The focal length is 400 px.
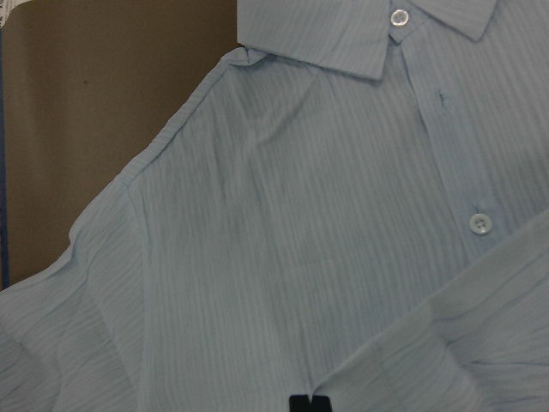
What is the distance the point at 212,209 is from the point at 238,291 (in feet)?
0.220

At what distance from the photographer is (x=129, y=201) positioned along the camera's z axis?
0.341 m

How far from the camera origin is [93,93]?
1.243 ft

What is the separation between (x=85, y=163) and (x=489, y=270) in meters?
0.339

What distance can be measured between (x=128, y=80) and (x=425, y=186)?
10.87 inches

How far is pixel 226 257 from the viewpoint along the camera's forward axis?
29.8 cm

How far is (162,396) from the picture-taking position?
0.962 ft

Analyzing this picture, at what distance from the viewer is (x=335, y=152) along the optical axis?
0.916 ft

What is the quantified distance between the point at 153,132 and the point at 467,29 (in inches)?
9.93

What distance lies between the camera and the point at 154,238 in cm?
32.6

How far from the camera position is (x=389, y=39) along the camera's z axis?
27.6 cm

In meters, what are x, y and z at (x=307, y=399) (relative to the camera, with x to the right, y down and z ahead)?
(0.012, 0.076, 0.154)

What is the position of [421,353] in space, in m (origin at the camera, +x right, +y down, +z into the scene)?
(0.078, 0.079, 0.211)

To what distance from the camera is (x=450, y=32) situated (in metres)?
0.261

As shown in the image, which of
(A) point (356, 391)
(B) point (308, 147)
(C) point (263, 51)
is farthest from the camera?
(C) point (263, 51)

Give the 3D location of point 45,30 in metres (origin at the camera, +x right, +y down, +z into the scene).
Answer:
(-0.243, -0.184, 0.418)

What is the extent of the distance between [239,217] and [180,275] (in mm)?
67

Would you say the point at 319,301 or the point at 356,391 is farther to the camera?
the point at 319,301

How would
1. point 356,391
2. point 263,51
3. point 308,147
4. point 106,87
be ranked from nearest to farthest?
1. point 356,391
2. point 308,147
3. point 263,51
4. point 106,87

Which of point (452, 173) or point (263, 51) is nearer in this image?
point (452, 173)

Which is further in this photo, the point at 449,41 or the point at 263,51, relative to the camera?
the point at 263,51

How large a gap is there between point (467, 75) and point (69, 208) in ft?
1.136

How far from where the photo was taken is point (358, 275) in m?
0.259
